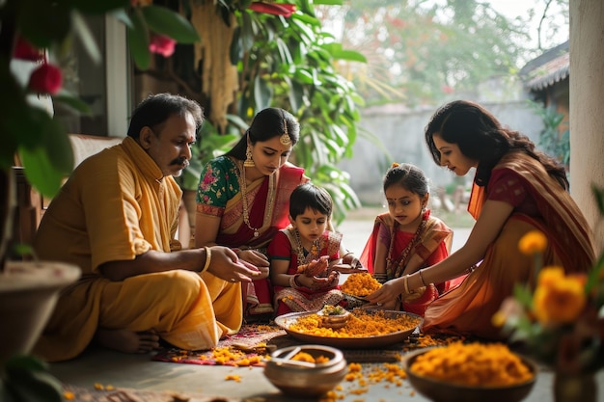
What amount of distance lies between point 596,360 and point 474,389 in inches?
14.1

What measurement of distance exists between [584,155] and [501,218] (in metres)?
1.37

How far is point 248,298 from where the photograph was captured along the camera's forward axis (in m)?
3.73

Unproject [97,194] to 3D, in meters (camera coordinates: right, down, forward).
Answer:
(-0.94, -0.03, 2.82)

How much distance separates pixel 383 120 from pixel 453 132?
8040 mm

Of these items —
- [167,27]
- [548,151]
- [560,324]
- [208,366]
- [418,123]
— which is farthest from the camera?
[418,123]

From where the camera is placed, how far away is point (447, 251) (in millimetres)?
3881

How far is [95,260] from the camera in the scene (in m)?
2.76

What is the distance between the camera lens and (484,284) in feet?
10.2

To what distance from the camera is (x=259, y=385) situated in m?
2.50

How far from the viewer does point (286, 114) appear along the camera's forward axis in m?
3.79

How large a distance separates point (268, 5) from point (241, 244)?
2.32 metres

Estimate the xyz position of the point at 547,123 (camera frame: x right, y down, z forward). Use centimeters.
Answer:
(228, -72, 570)

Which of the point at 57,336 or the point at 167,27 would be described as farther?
the point at 57,336

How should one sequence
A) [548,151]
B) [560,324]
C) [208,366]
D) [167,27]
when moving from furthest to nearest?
[548,151] > [208,366] > [167,27] > [560,324]

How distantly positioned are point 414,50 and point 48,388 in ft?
34.0

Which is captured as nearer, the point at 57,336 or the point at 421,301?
the point at 57,336

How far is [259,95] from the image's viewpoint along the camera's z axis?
5.61 m

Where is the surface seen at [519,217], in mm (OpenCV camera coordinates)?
(1068, 81, 3014)

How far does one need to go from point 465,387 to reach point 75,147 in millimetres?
3522

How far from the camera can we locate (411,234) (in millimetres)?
3836

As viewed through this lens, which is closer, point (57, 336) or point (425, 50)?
point (57, 336)

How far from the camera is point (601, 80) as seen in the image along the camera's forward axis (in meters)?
3.78
